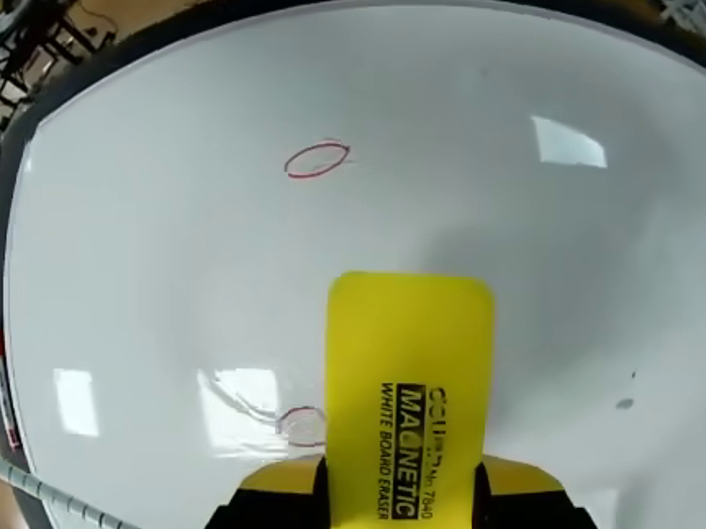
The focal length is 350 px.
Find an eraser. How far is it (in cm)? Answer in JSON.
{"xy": [410, 369], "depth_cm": 9.1}
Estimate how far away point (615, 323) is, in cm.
19.3
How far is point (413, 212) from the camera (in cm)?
19.0
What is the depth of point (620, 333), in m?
0.19
